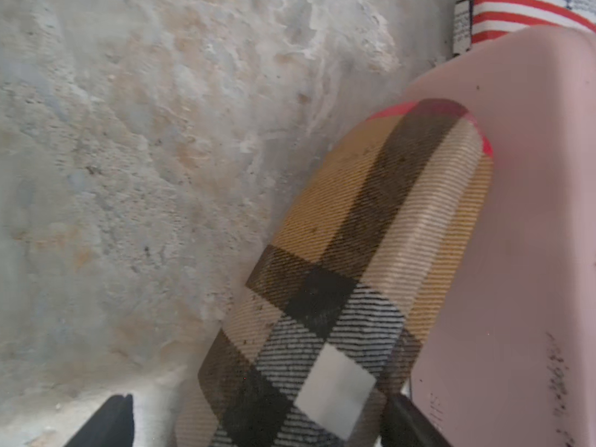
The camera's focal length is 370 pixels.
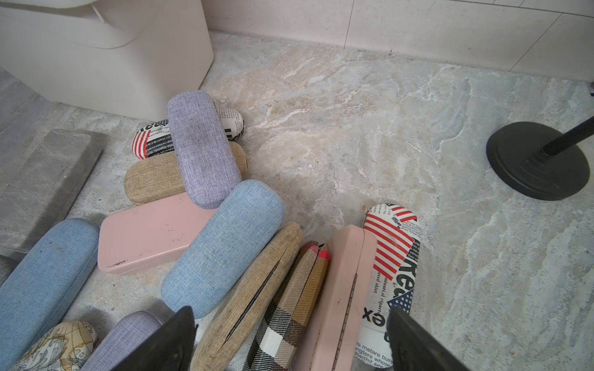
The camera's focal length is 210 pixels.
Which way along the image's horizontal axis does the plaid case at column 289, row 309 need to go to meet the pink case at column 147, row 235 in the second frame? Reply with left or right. left
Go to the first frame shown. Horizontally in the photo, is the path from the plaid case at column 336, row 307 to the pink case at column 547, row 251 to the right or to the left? right
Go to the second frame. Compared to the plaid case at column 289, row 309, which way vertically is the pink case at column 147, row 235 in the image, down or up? up
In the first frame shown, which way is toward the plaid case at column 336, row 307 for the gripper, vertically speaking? up
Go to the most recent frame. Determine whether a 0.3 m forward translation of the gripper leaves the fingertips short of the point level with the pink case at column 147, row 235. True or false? False.
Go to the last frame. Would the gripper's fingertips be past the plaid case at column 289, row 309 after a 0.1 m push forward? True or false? True.
